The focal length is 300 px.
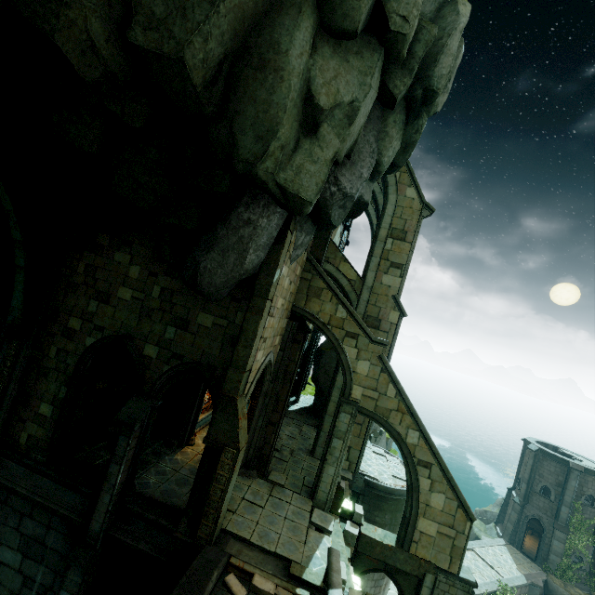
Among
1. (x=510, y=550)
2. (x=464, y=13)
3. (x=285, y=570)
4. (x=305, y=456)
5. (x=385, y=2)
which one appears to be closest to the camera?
(x=385, y=2)

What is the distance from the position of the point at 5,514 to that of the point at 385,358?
15.1 meters

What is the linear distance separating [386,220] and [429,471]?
12792 millimetres

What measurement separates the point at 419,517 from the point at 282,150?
14.5m

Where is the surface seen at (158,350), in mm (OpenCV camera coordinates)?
(-4789, 1810, 10250)

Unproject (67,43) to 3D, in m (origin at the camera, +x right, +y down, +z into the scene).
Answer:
(-4.87, -5.39, 6.30)

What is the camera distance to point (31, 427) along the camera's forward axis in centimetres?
1075

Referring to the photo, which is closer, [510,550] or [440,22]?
[440,22]

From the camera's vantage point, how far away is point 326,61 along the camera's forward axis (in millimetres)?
8258

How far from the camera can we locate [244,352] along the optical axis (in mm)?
9648

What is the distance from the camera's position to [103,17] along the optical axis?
6461mm

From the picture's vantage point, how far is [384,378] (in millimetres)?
12758

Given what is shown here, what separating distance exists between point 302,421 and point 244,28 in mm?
21450

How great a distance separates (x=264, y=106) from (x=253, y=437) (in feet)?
41.7

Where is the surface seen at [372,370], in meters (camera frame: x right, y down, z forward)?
(3.24, 3.16, 12.87)

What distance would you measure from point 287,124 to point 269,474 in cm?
1393

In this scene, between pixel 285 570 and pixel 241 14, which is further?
pixel 285 570

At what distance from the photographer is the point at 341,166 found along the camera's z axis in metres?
10.1

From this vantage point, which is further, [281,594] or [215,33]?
[281,594]

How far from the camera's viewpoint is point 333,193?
10078mm

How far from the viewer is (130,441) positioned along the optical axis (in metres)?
9.69

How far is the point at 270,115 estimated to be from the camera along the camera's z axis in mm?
7895

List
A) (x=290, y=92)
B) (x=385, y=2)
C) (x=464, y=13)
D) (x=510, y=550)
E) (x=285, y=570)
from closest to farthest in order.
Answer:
(x=290, y=92) < (x=385, y=2) < (x=285, y=570) < (x=464, y=13) < (x=510, y=550)
